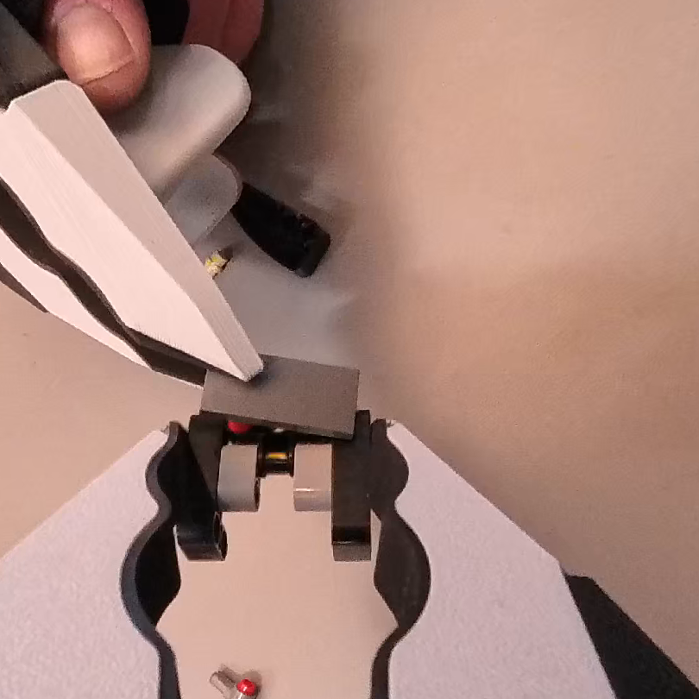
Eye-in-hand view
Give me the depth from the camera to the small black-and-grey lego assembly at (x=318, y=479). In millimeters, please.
Estimated at 139 millimeters.

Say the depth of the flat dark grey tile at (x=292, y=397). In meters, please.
The flat dark grey tile at (x=292, y=397) sits about 0.146 meters away.

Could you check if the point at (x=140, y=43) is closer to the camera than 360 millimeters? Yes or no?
Yes

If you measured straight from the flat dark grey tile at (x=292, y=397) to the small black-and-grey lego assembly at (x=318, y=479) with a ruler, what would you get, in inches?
The distance is about 0.7 inches.

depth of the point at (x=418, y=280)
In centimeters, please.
20.8 centimeters, roughly.

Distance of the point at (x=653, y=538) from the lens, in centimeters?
Close to 17.1 centimeters.

